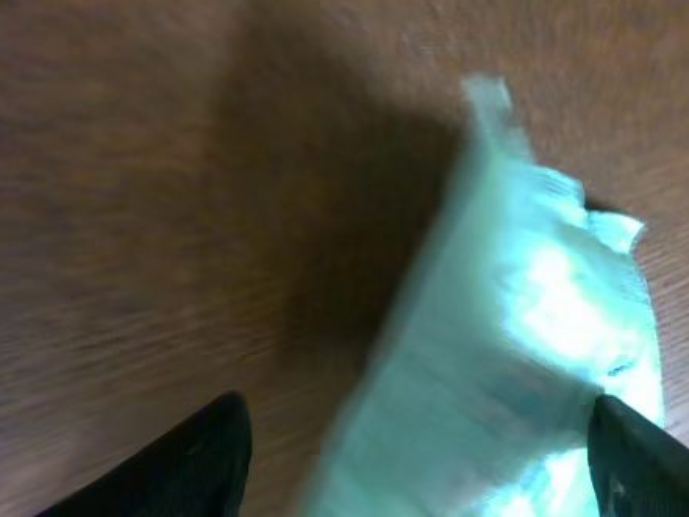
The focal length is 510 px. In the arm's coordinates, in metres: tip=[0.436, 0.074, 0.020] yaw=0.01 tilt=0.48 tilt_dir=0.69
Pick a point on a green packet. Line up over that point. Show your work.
Green packet: at (519, 335)
Going straight down, the gripper lands at: (388, 386)
Offset right in the image ~ 0.022 m
Offset up in the image ~ 0.014 m
Image right, in the arm's axes = (cos(yaw), sin(yaw)) = (cos(0.01), sin(0.01)) = (1.000, 0.010)
Image up, in the arm's axes = (-sin(yaw), cos(yaw)) = (-0.010, 1.000)
Move = offset right * image right + offset up * image up = 0.022 * (1.000, 0.010) + 0.014 * (-0.010, 1.000) = (0.022, 0.014) m
Target = tip + move = (0.436, 0.074) + (0.022, 0.014) = (0.458, 0.088) m
Distance to move = sqrt(0.022**2 + 0.014**2) = 0.026 m
Lined up to begin with (within 0.02 m)? 0.026 >= 0.02, so no
